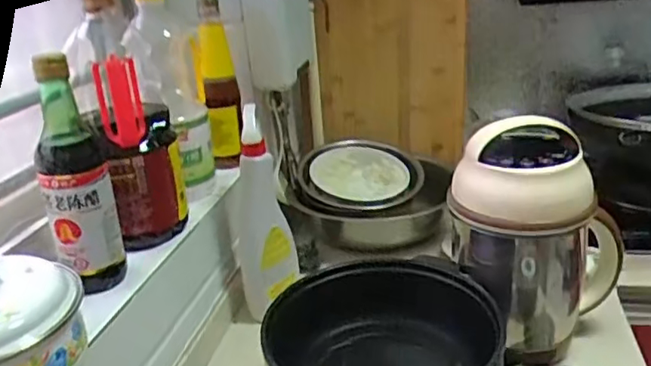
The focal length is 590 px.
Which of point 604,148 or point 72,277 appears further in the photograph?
point 604,148

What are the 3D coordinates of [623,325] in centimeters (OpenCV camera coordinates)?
(41.7, 19.9, 82.9)

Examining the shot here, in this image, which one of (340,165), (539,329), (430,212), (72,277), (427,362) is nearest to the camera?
(72,277)

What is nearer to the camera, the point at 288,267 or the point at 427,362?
the point at 427,362

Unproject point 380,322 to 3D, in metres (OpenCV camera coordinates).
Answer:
(0.066, 0.167, 0.712)

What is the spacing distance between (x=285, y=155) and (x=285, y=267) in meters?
0.318

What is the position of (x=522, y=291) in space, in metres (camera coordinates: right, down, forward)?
(0.249, 0.137, 0.748)

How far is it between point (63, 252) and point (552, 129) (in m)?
0.561

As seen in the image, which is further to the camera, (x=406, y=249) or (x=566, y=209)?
(x=406, y=249)

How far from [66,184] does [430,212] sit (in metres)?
0.596

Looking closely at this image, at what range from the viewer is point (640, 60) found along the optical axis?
1.162 m

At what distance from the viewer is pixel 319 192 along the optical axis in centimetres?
110.1

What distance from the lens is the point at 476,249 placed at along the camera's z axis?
70.0 centimetres

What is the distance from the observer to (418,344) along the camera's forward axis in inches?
27.41

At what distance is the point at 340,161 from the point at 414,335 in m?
0.598

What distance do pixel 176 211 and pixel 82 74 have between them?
0.197 metres

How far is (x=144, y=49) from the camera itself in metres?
0.738

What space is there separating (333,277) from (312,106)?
667 mm

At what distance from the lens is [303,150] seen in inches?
52.29

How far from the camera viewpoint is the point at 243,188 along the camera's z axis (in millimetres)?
839

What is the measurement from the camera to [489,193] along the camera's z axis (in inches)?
25.63

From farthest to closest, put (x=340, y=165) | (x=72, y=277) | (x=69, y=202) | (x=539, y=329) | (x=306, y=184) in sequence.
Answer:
(x=340, y=165) > (x=306, y=184) > (x=539, y=329) > (x=69, y=202) > (x=72, y=277)

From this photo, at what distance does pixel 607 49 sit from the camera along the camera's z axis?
4.391ft
